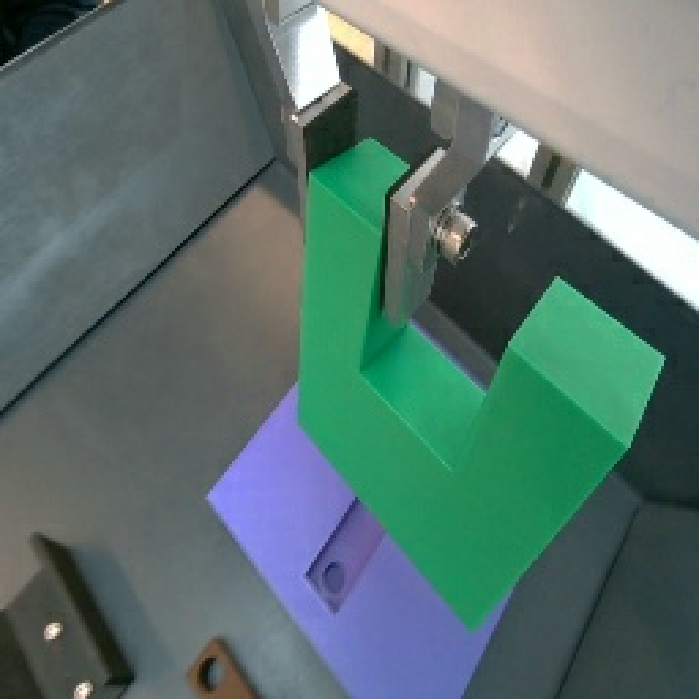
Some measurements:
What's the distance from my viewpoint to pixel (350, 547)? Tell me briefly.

0.372 m or so.

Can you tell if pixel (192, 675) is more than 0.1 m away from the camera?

yes

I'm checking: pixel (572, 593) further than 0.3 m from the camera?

yes

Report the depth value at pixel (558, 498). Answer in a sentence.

The depth is 0.107 m.

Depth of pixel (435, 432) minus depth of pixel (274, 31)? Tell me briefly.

Close to 0.025 m.

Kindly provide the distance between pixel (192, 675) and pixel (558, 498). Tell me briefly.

0.337 m

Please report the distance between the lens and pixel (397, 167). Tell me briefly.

Approximately 0.137 m.

